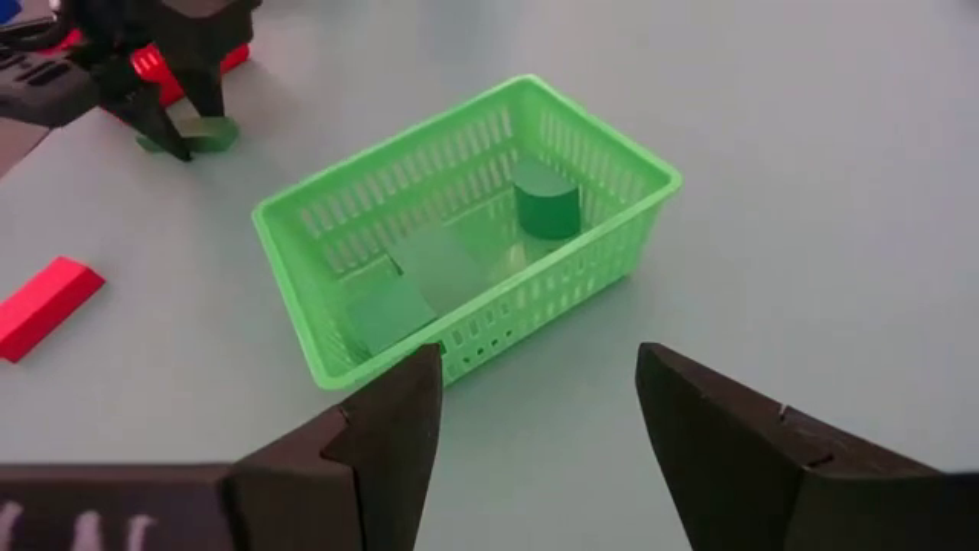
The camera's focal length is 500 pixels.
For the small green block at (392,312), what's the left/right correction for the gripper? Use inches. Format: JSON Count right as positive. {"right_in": -2.0}
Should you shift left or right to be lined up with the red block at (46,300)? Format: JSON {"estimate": "left"}
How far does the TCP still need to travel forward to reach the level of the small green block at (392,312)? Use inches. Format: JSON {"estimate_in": 3.3}
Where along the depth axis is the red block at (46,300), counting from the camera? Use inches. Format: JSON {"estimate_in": 10.6}
